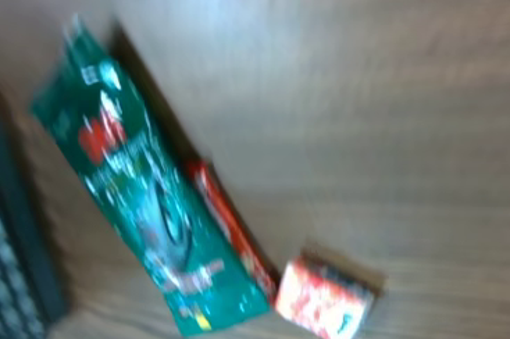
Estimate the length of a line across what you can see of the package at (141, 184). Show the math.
Actual size: about 28.2 cm
Edges: (61, 65), (234, 322)
Size in pixels = sqrt((234 - 61)^2 + (322 - 65)^2) = 310 px
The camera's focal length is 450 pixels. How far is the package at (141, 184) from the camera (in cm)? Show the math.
Distance from the camera = focal length * actual size / size in pixels = 450 * 28.2 / 310 = 40.9 cm
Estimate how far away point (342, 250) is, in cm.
37.0
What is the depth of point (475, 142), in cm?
29.2
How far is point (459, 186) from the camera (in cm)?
30.8
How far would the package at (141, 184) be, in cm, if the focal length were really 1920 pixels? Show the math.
Distance from the camera = focal length * actual size / size in pixels = 1920 * 28.2 / 310 = 174.7 cm
